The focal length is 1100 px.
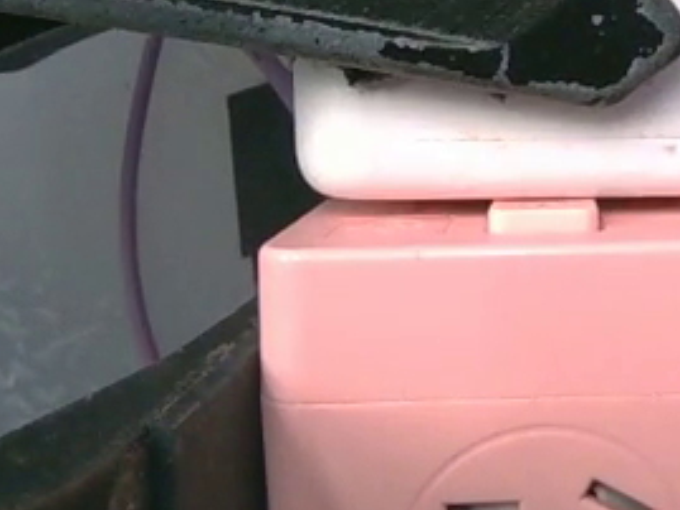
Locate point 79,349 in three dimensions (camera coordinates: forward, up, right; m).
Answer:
(0.510, -0.039, -0.107)

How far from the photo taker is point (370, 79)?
120 millimetres

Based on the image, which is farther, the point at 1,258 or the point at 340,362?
the point at 1,258

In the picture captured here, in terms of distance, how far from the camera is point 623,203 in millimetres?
122

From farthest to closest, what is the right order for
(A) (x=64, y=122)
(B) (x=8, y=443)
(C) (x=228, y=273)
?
(A) (x=64, y=122)
(C) (x=228, y=273)
(B) (x=8, y=443)

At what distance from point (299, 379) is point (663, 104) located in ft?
0.16

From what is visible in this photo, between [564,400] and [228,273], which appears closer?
[564,400]

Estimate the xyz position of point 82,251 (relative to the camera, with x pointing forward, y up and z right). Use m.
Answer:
(0.511, 0.003, -0.107)

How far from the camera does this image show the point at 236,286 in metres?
0.45

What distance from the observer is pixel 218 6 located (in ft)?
0.36

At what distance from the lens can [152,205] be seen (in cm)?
48.4

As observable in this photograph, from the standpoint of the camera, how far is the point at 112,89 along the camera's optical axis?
50.2 cm

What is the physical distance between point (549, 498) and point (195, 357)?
3.9cm

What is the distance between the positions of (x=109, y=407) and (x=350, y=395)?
22 millimetres

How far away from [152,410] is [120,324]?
0.40 m

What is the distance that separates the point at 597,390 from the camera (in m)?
0.11

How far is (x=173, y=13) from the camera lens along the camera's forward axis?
0.11m

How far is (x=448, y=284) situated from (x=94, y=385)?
16.16 inches

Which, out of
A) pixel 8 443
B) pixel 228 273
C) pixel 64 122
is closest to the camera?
pixel 8 443

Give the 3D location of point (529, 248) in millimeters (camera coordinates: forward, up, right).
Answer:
(109, 1, 19)

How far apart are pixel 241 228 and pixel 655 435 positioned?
348 millimetres

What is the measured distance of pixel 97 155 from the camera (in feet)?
1.66
